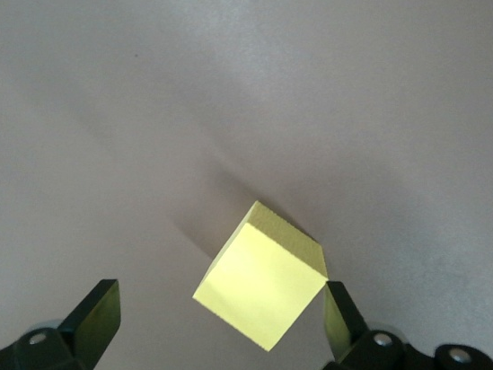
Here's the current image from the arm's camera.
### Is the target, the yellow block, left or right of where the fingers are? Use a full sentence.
Relative to the end effector, the yellow block falls on the right.

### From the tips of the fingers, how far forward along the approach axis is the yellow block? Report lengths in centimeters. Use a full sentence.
The approach-axis offset between the TCP and the yellow block is 4.9 centimetres.

